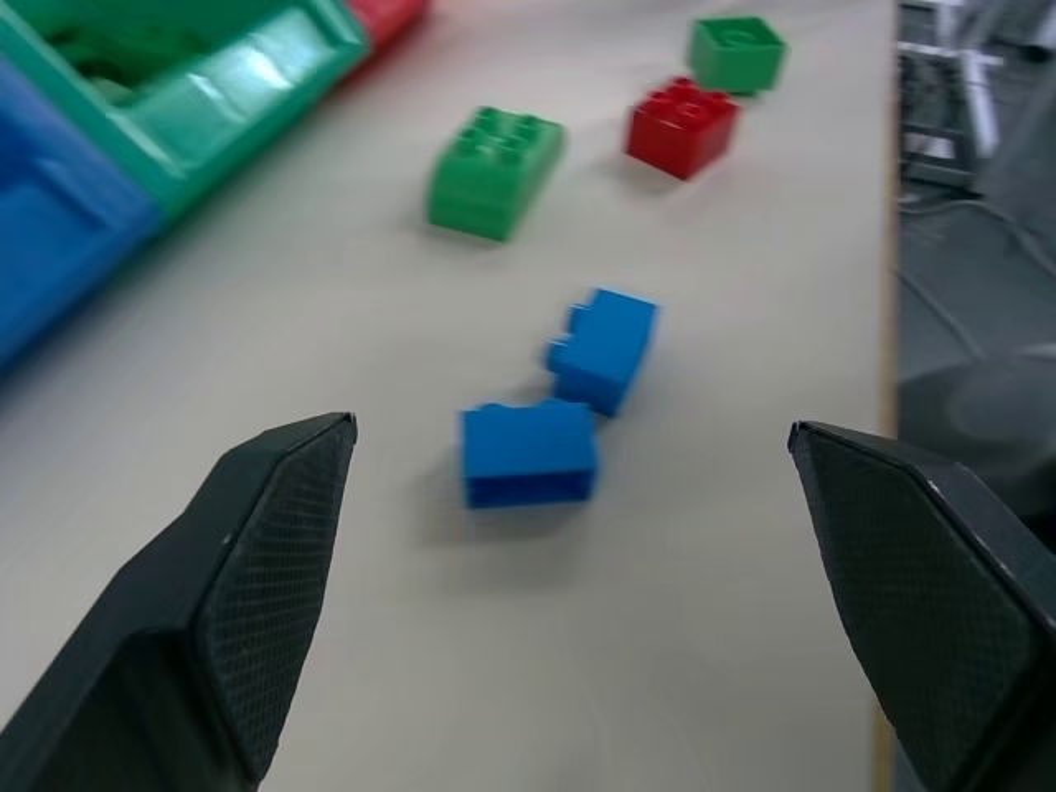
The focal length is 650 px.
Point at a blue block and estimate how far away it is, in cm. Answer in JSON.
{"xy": [525, 454], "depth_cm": 15.3}
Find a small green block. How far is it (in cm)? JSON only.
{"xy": [500, 157], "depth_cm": 22.6}
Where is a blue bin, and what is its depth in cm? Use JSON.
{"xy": [75, 215], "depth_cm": 17.4}
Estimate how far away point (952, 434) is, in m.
0.360
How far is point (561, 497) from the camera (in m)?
0.159
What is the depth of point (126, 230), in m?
0.183
